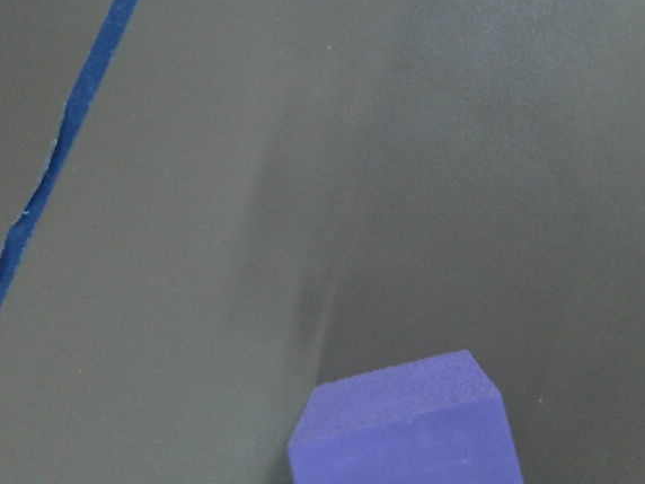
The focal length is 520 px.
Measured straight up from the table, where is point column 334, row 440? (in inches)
3.0
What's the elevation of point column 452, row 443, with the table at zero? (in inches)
2.9
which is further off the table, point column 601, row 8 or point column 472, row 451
point column 472, row 451
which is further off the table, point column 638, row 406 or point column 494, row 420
point column 494, row 420
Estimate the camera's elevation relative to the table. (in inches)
8.1
